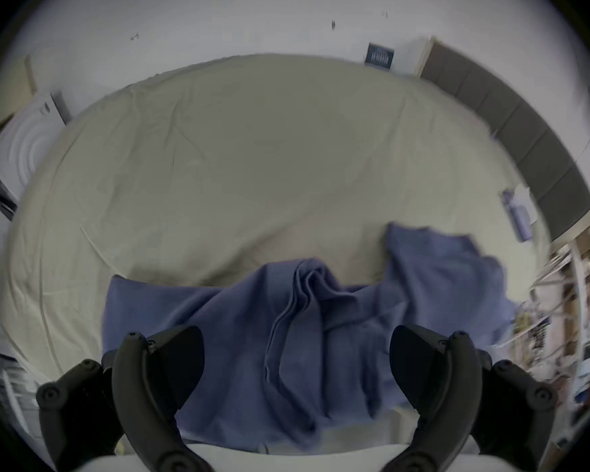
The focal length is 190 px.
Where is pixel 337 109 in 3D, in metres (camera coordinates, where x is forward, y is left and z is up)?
(0.414, -0.107, 0.323)

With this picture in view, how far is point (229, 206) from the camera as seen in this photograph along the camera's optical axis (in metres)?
0.241

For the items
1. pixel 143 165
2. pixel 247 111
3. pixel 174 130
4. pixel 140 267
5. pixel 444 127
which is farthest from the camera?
pixel 444 127

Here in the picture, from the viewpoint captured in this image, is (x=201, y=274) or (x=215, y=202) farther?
(x=215, y=202)

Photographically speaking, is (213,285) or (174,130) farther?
(174,130)

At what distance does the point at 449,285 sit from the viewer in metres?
0.240

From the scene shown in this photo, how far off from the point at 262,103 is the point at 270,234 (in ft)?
1.151

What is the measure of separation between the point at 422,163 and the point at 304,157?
296 millimetres

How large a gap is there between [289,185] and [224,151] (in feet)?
0.426

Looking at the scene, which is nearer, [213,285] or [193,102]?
[213,285]

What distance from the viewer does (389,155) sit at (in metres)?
0.353

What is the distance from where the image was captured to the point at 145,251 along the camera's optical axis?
7.67 inches

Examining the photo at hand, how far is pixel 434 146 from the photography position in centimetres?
43.3

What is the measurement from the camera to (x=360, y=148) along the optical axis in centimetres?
34.2

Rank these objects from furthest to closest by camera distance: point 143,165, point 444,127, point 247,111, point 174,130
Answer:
point 444,127 → point 247,111 → point 174,130 → point 143,165

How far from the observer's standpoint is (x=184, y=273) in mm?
195

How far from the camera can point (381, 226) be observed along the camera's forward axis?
10.40 inches

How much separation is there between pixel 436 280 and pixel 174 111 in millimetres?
641

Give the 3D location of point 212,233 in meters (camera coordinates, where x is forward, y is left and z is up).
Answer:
(0.221, 0.101, 0.004)

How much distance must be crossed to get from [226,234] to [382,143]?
378 millimetres

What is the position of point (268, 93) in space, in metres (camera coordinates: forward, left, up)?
(0.415, 0.072, 0.378)

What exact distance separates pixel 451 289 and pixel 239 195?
1.194 feet

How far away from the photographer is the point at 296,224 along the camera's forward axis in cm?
24.3
